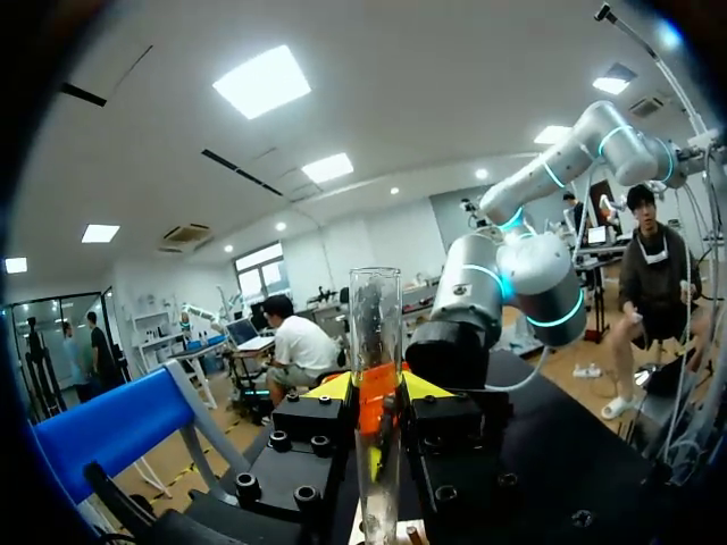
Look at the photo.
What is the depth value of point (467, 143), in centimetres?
302 centimeters.
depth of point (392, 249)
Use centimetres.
520 centimeters.
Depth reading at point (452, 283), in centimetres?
31 centimeters.
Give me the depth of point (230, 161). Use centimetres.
199 centimeters.
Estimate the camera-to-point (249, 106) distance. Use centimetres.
128 centimeters.
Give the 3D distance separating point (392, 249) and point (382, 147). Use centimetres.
265 centimeters.
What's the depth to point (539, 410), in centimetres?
32 centimeters.
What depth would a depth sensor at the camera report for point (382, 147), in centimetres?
278 centimeters.
